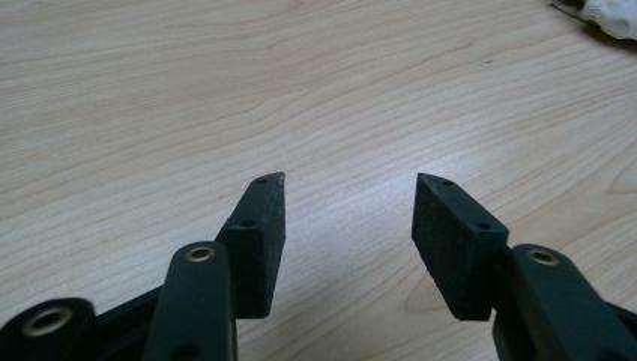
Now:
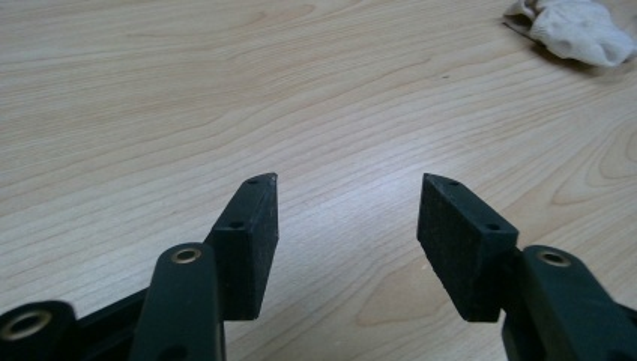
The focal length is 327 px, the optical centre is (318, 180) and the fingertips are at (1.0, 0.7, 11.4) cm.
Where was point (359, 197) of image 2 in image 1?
[404, 184]
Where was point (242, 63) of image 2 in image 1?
[281, 51]
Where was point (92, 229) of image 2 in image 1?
[144, 211]
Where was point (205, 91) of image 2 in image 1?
[245, 78]
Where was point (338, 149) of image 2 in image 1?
[380, 135]
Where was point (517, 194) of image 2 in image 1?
[571, 182]
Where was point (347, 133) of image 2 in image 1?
[389, 119]
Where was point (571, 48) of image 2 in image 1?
[629, 28]
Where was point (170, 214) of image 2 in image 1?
[217, 198]
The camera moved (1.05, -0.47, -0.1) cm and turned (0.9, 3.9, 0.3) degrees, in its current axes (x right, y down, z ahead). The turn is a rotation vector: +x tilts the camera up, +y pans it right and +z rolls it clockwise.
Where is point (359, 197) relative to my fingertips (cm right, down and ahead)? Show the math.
Match in image 1: (404, 184)
Lens distortion: small
Corrected for the turn = (404, 184) rotated by (-0.9, -3.9, -0.3) degrees = (381, 189)
Shift in x = 381 - 359 = 22 px
Pixels from centre = 381 - 318 = 63 px
Depth = (focal length * move right - pixels from centre * move ahead) / shift = (327 * 1.05 - 63 * (-0.1)) / 22 = (343.35 - (-6.3)) / 22 = 349.65 / 22 = 15.9 cm
Right of the camera = (x - centre x) * depth / focal length = (359 - 318) * 15.9 / 327 = 2.0 cm
Down from the camera = (y - centre y) * depth / focal length = (197 - 180) * 15.9 / 327 = 0.8 cm
Offset = (right, down, depth) - fingertips = (2.0, 0.8, 15.9) - (1.0, 0.7, 11.4) = (1.0, 0.1, 4.5) cm
Between the fingers? no
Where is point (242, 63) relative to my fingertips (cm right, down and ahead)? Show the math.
Match in image 1: (281, 51)
Lens distortion: small
Corrected for the turn = (281, 51) rotated by (-0.9, -3.9, -0.3) degrees = (258, 56)
Shift in x = 258 - 242 = 16 px
Pixels from centre = 258 - 318 = -60 px
Depth = (focal length * move right - pixels from centre * move ahead) / shift = (327 * 1.05 - (-60) * (-0.1)) / 16 = (343.35 - 6) / 16 = 337.35 / 16 = 21.1 cm
Right of the camera = (x - centre x) * depth / focal length = (242 - 318) * 21.1 / 327 = -4.9 cm
Down from the camera = (y - centre y) * depth / focal length = (63 - 180) * 21.1 / 327 = -7.5 cm
Offset = (right, down, depth) - fingertips = (-4.9, -7.5, 21.1) - (1.0, 0.7, 11.4) = (-5.9, -8.2, 9.7) cm
Between the fingers? no
